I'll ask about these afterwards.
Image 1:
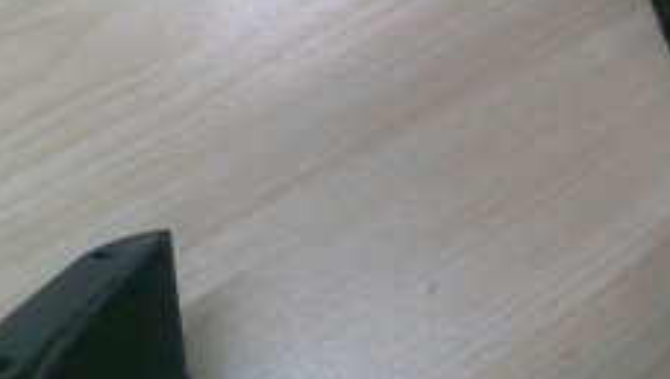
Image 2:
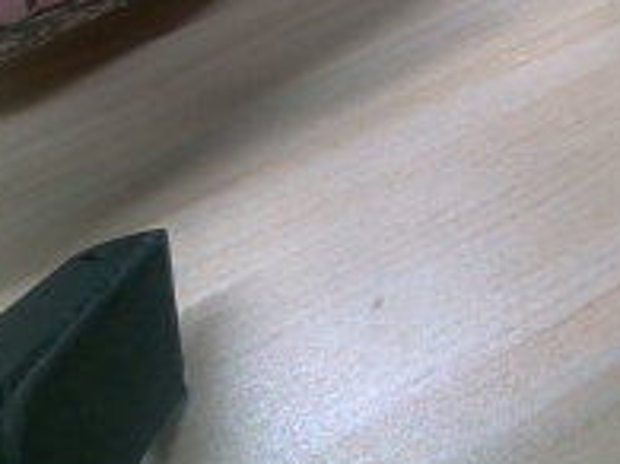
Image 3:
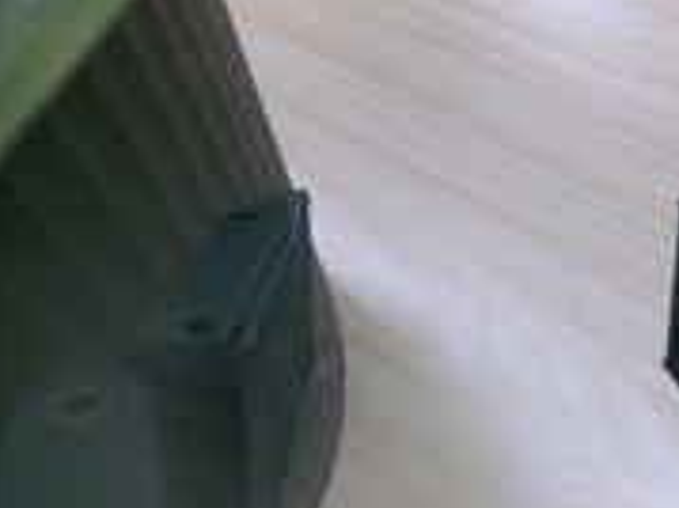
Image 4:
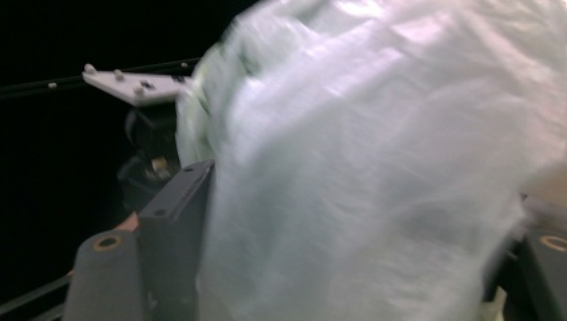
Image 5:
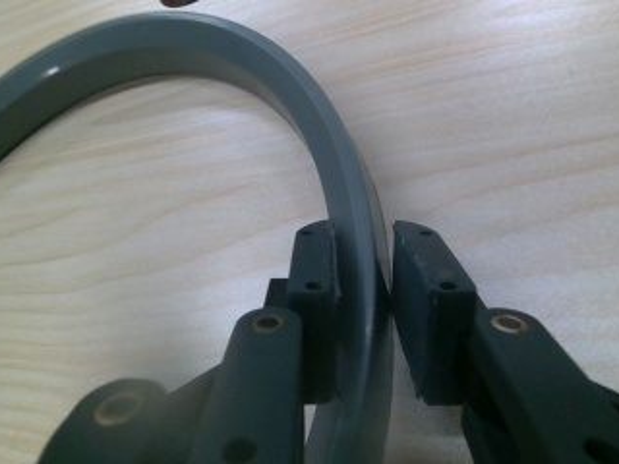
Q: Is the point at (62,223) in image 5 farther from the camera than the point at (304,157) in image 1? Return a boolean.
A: true
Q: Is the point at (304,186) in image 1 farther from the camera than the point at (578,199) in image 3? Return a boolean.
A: false
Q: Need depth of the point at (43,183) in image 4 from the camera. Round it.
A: about 43 inches
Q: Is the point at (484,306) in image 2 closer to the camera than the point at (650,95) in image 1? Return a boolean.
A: true
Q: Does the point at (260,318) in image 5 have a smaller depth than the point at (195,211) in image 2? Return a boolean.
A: true
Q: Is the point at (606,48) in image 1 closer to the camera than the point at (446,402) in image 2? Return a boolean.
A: false
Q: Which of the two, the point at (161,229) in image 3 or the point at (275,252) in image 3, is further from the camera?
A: the point at (161,229) in image 3
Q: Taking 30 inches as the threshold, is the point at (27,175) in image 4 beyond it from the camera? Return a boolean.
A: true
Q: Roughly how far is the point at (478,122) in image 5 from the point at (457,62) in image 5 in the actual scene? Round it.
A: about 1 inch
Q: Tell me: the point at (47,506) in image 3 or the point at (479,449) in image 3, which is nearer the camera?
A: the point at (47,506) in image 3
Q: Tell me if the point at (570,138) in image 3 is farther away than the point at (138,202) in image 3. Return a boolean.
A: true
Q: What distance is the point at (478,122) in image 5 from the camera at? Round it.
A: about 5 inches
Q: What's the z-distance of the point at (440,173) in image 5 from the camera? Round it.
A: about 5 inches
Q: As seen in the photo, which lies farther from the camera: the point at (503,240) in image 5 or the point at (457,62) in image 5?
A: the point at (457,62) in image 5
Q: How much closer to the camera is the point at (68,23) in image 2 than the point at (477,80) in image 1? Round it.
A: 1 inch
